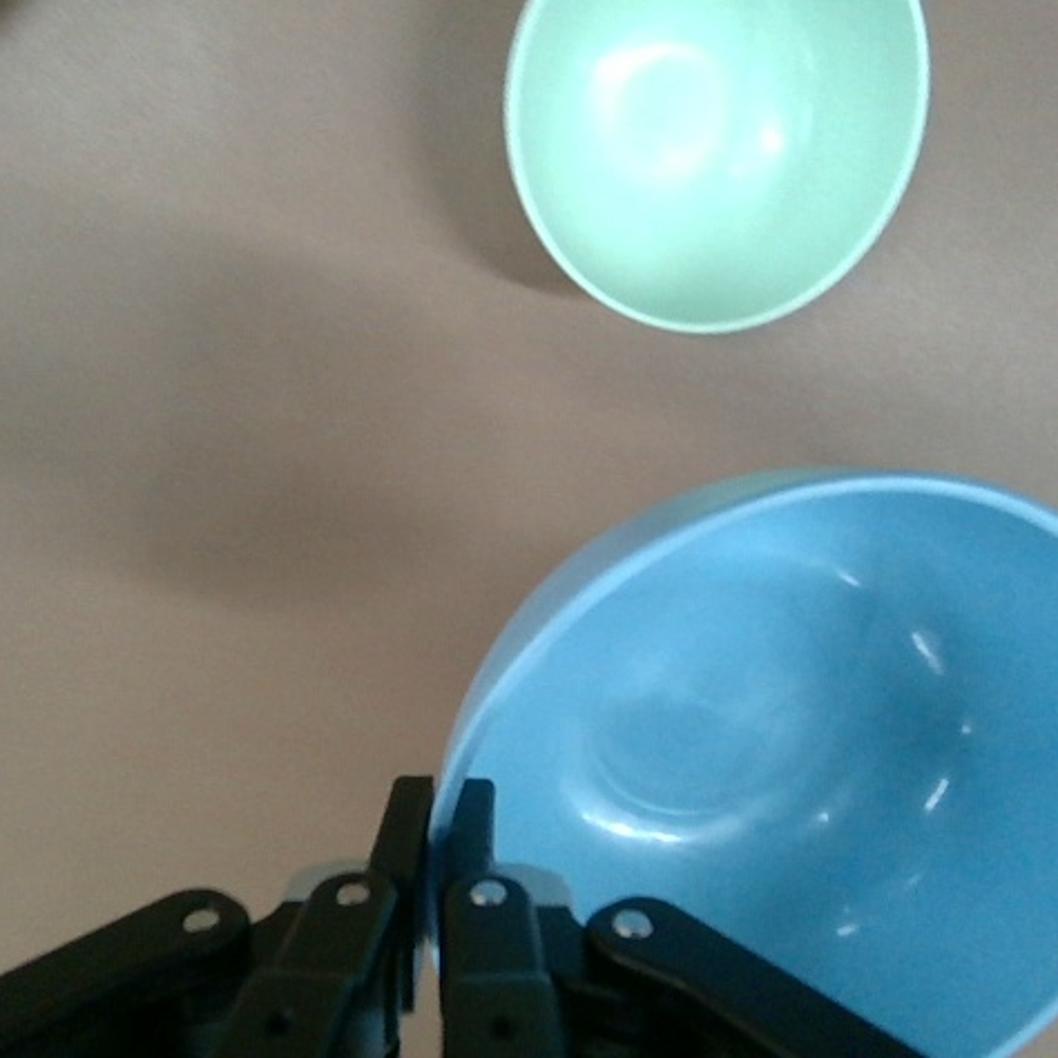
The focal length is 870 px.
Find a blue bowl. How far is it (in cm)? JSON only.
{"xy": [862, 717], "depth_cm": 18.9}
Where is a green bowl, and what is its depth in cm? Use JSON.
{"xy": [715, 141], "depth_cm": 31.2}
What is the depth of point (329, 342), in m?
0.33
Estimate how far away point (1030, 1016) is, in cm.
15.7
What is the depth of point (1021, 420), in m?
0.38
